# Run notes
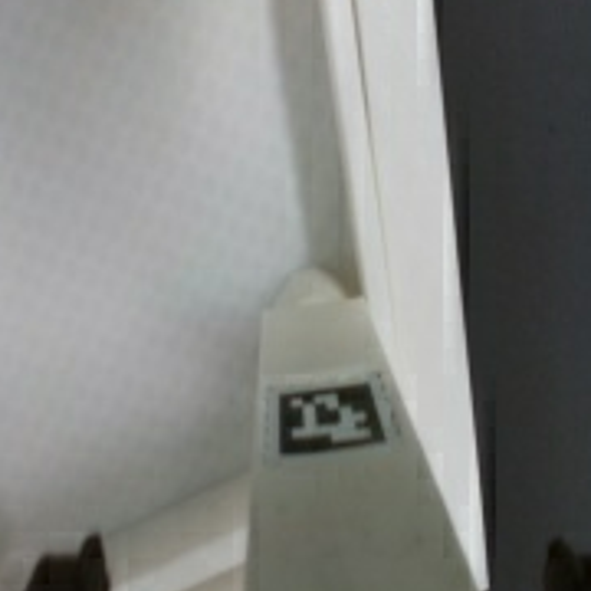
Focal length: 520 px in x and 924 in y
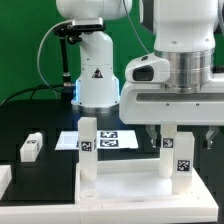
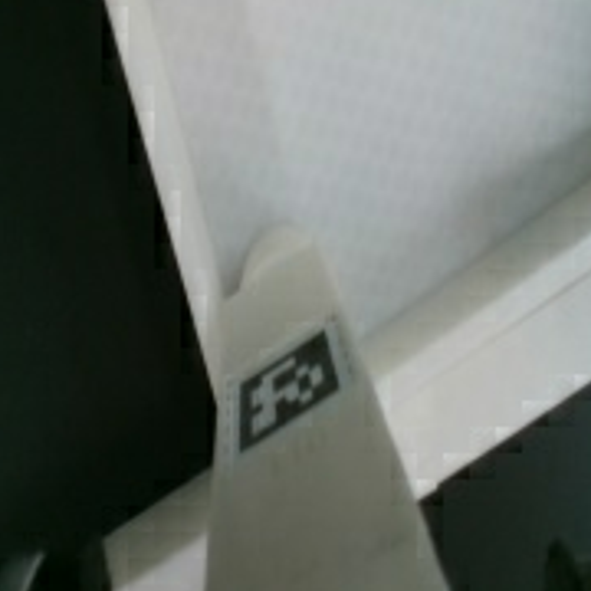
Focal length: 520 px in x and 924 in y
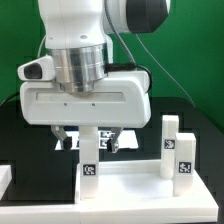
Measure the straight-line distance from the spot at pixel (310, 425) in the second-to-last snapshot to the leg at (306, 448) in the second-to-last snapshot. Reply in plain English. The actual distance between the spot at pixel (310, 425) in the second-to-last snapshot and the leg at (306, 448) in the second-to-last snapshot is close to 0.5 cm.
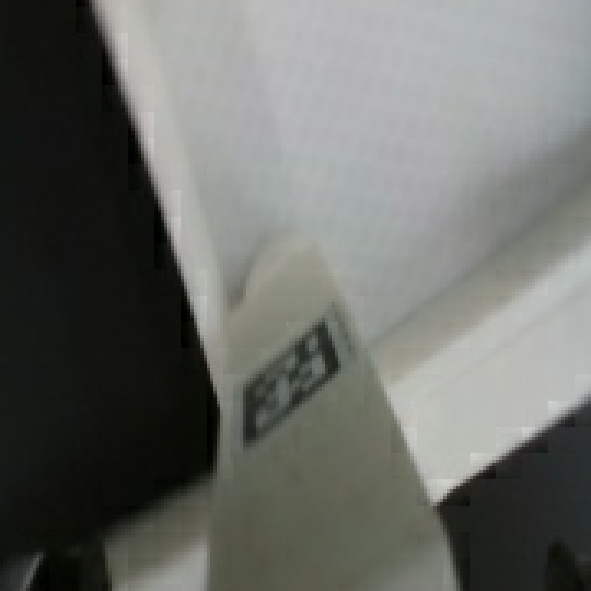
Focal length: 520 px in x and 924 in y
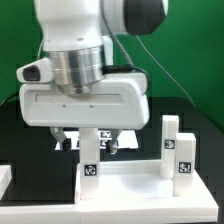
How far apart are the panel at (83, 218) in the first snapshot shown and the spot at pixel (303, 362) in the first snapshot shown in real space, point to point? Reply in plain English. The straight-line distance between the panel at (83, 218) in the first snapshot shown and the spot at pixel (303, 362) in the first snapshot shown is 9.2 cm.
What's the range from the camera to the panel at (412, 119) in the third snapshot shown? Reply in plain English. The estimated depth of the panel at (412, 119) in the third snapshot shown from the camera is 18.1 cm.
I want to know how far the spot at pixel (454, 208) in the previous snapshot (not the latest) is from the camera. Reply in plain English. From where the picture was taken, the spot at pixel (454, 208) in the previous snapshot (not the latest) is about 18.5 cm away.
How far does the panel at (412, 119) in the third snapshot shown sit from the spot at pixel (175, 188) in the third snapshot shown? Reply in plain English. Going straight from the spot at pixel (175, 188) in the third snapshot shown to the panel at (412, 119) in the third snapshot shown covers 8.2 cm.
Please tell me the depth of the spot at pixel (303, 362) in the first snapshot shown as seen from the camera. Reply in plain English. Along the camera's viewing axis, the spot at pixel (303, 362) in the first snapshot shown is 13.0 cm out.
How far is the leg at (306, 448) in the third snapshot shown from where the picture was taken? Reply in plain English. Looking through the camera, the leg at (306, 448) in the third snapshot shown is about 9.0 cm away.
